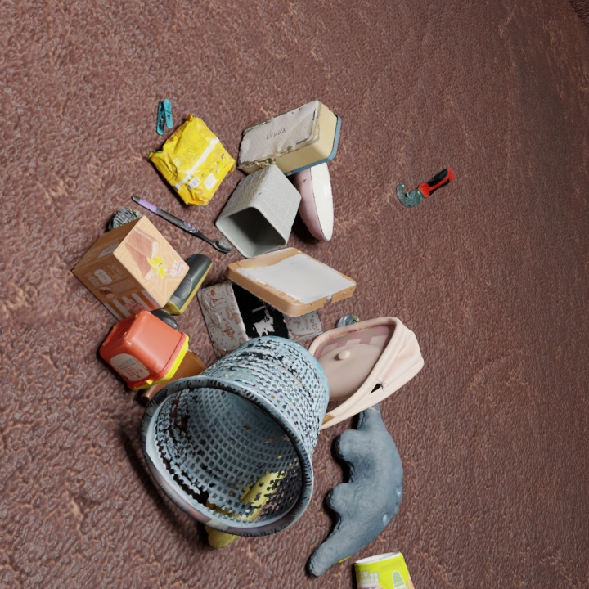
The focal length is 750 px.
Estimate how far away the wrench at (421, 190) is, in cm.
169.4
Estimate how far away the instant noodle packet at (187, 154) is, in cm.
112.3
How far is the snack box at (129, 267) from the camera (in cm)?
96.3
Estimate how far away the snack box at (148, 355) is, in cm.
95.3
